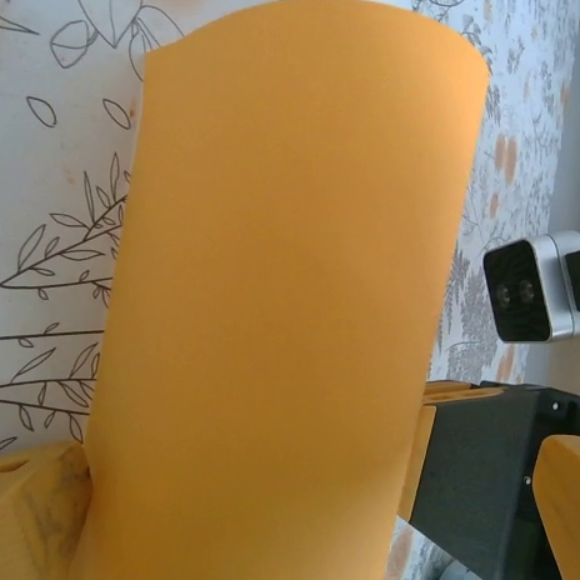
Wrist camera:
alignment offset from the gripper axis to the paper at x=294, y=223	left: 3mm; up: 45mm
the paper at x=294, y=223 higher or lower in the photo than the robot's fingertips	higher
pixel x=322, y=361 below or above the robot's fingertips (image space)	above
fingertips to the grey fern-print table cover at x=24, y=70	87mm
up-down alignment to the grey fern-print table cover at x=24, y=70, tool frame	up: 68mm
